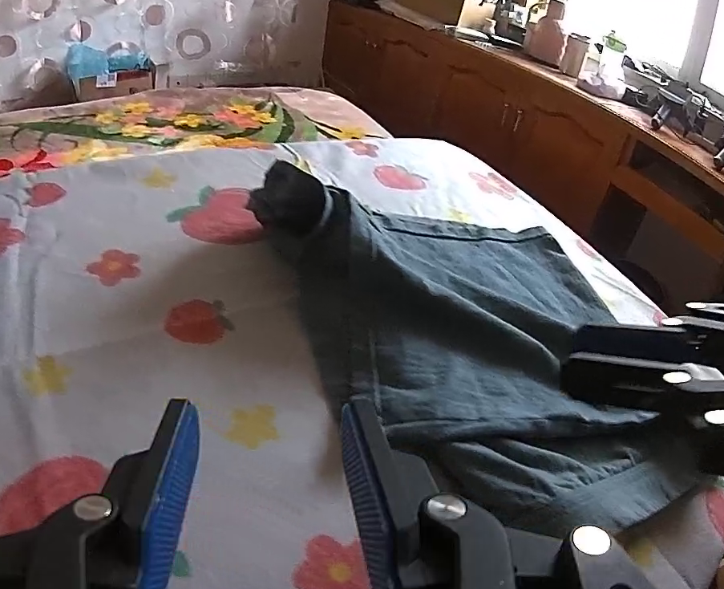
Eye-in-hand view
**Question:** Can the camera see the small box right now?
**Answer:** yes

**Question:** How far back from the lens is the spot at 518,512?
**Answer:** Maybe 0.185 meters.

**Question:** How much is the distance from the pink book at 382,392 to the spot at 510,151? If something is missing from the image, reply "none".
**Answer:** none

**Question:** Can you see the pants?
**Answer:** yes

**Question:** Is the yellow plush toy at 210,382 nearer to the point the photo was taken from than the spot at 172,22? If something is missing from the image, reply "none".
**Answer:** none

